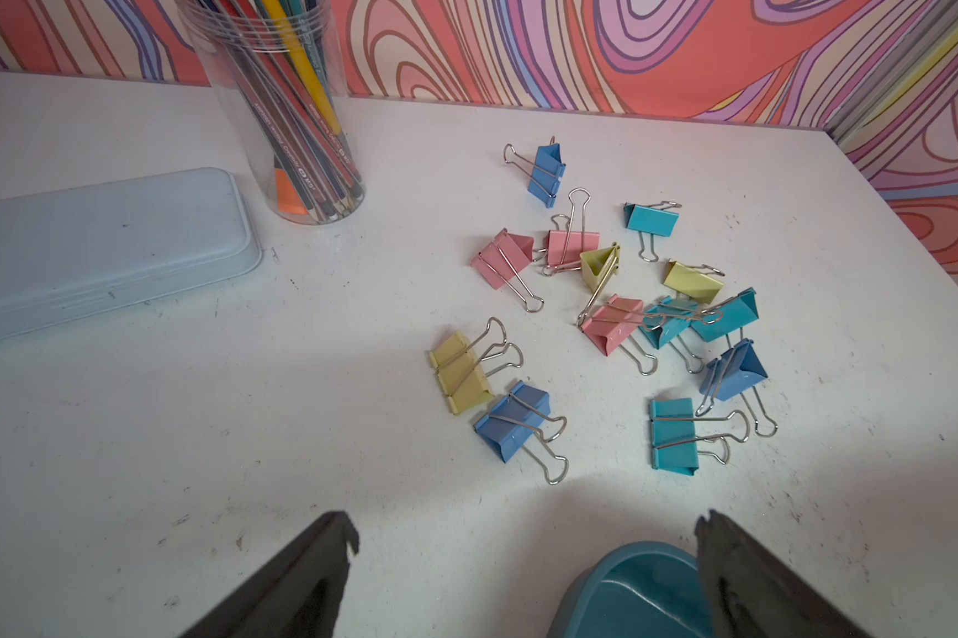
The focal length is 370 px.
Q1. Which way, right or left, should a helper shove the clips at (610, 331), as seen by the camera, so the gap between it and the gripper grows?
A1. right

Q2. In a photo editor, should I drag the pencils at (291, 149) left or right to bring it horizontally closer to the blue clip at (512, 418)?
A2. right

Q3. To stack the pencils at (291, 149) on top of the clips at (610, 331), which way across the picture must the pencils at (291, 149) be moved, right or left?
A3. right

Q4. If y coordinates were measured upward from the bottom edge of the photo, which of the blue clip at (512, 418) or the pencils at (291, 149) would have the larger y?
A4. the pencils

